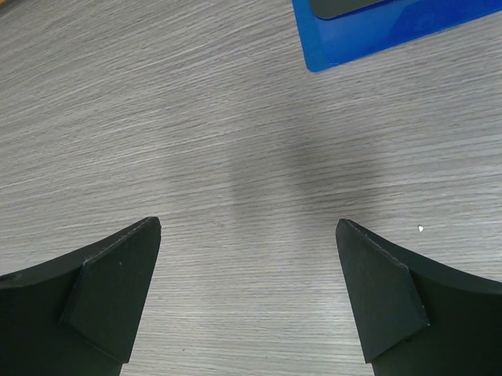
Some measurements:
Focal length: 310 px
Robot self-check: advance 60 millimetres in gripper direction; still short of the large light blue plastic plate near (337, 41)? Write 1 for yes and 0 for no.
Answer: 1
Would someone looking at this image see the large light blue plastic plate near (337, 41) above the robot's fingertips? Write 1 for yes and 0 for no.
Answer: 1
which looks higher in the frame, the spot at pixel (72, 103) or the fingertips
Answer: the spot at pixel (72, 103)
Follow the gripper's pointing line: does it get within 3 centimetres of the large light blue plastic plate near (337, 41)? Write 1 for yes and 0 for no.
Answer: 0
